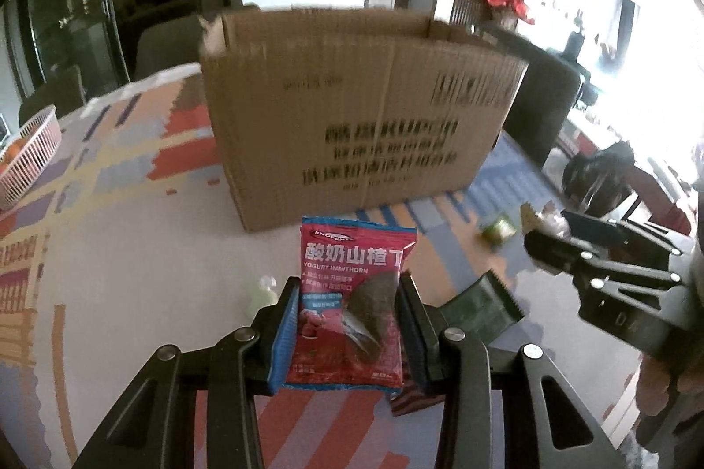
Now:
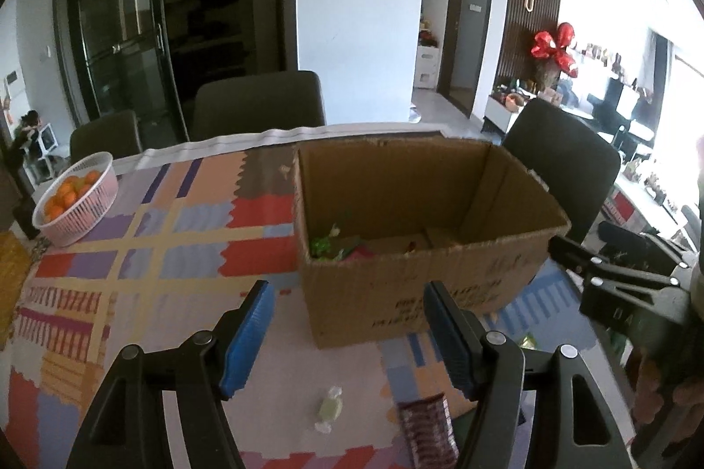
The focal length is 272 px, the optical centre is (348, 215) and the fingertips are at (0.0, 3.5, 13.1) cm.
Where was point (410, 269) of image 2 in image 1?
[329, 59]
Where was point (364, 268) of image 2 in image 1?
[271, 53]
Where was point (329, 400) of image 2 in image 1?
[261, 291]
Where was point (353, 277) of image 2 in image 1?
[259, 68]
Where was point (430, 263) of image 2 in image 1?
[355, 56]
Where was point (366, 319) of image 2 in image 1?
[293, 166]
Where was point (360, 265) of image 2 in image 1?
[266, 49]
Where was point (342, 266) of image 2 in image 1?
[246, 56]
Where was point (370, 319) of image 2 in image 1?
[298, 166]
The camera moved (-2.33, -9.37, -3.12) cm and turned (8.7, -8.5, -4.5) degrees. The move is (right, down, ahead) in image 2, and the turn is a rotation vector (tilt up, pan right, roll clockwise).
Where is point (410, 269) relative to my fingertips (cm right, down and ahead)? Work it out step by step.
In image 1: (329, 59)
Lens distortion: too large to triangulate
Depth ≈ 16.7 cm
Right of the camera = (x − centre x) × depth ÷ focal length = (410 − 348) × 16.7 ÷ 272 = 3.8 cm
Down from the camera = (y − centre y) × depth ÷ focal length = (269 − 215) × 16.7 ÷ 272 = 3.3 cm
Offset = (right, down, depth) − fingertips = (3.8, 3.3, 16.7) − (0.0, 3.5, 13.1) = (3.8, -0.2, 3.6) cm
Would the fingertips close on that exact spot? no
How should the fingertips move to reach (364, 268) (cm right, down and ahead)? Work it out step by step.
In image 1: (271, 53)
Lens distortion: too large to triangulate
Depth ≈ 15.8 cm
Right of the camera = (x − centre x) × depth ÷ focal length = (364 − 348) × 15.8 ÷ 272 = 0.9 cm
Down from the camera = (y − centre y) × depth ÷ focal length = (268 − 215) × 15.8 ÷ 272 = 3.1 cm
Offset = (right, down, depth) − fingertips = (0.9, 3.1, 15.8) − (0.0, 3.5, 13.1) = (0.9, -0.4, 2.7) cm
Would the fingertips close on that exact spot? no
